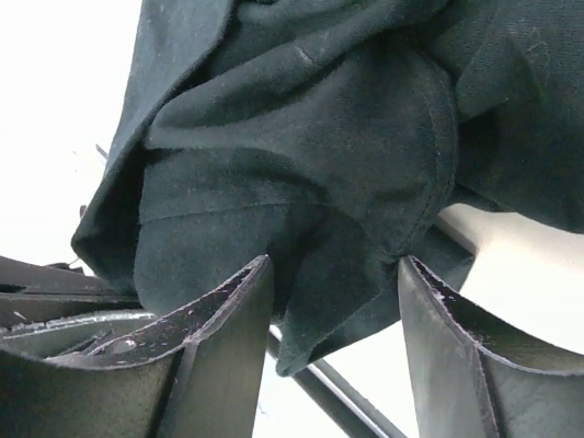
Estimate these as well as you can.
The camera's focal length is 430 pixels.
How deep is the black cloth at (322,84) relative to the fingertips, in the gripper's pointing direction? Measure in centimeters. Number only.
3.4
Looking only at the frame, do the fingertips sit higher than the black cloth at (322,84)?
no
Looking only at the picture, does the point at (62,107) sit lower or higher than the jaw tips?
higher
